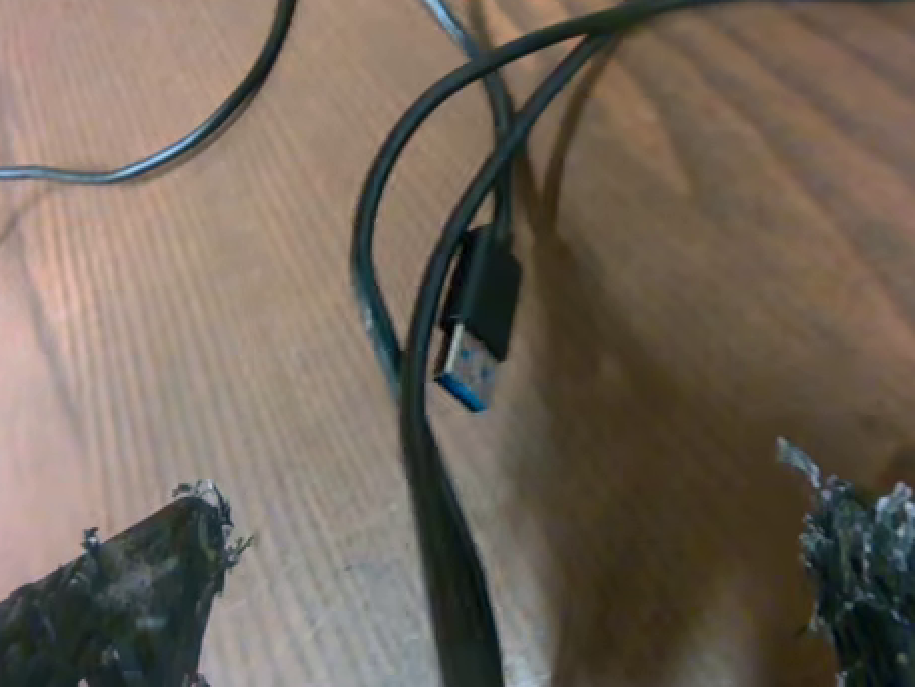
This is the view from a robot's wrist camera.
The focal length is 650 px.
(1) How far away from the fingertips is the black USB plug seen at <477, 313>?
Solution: about 4.8 centimetres
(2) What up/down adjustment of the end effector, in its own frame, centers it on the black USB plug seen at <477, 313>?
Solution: up: 2.1 centimetres
